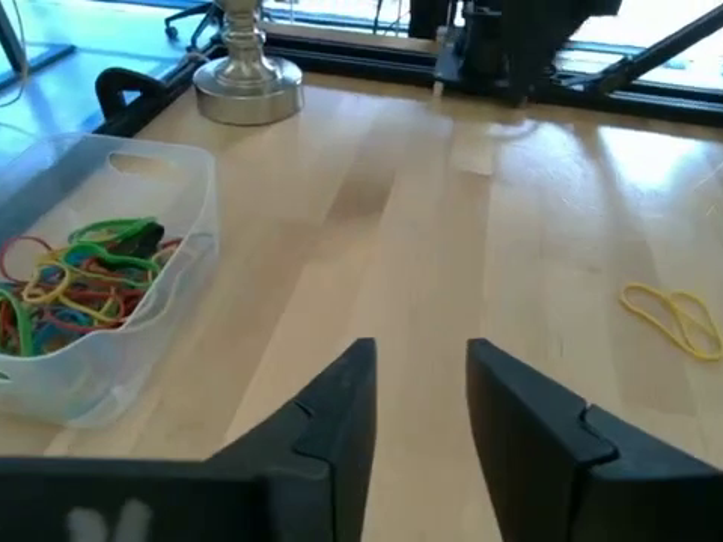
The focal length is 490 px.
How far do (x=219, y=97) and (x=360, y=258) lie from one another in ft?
0.904

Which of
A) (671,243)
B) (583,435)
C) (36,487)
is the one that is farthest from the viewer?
(671,243)

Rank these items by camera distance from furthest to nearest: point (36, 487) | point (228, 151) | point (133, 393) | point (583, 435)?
point (228, 151)
point (133, 393)
point (583, 435)
point (36, 487)

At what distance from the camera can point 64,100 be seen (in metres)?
2.492

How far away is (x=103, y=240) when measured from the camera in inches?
14.08

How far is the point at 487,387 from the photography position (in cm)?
8.9

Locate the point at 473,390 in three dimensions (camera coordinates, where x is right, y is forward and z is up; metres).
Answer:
(0.022, 0.097, -0.024)

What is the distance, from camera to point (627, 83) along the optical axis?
60.8 cm

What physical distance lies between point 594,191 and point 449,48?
313 millimetres

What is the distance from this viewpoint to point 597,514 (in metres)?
0.054

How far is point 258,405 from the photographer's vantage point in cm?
29.9

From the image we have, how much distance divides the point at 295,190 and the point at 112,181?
0.543 ft

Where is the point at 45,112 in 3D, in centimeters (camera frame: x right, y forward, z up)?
(-155.6, 239.0, 78.4)

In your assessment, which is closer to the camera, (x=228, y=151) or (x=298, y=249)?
(x=298, y=249)

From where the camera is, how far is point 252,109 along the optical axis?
1.778ft

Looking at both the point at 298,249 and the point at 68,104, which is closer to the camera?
the point at 298,249

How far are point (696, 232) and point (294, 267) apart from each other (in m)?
0.367

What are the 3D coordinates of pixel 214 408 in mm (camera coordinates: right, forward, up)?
(-89, 295, -84)

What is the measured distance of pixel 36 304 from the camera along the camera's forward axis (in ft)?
1.006

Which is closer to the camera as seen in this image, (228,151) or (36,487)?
(36,487)

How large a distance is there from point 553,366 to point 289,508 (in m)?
0.323

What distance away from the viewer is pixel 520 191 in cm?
47.9

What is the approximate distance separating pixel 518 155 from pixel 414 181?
0.430 feet
